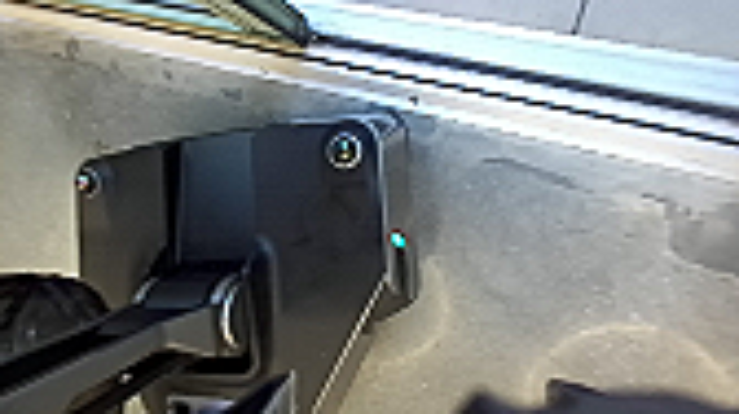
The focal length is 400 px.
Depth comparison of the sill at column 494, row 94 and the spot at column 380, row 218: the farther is the sill at column 494, row 94.
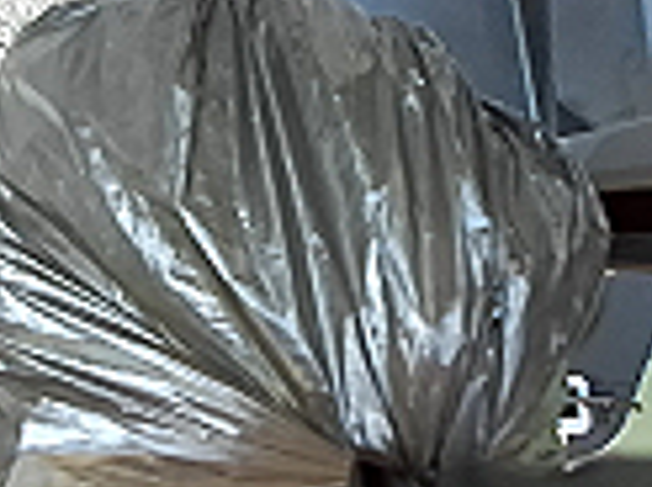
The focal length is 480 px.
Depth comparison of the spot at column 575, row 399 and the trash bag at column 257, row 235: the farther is the spot at column 575, row 399.
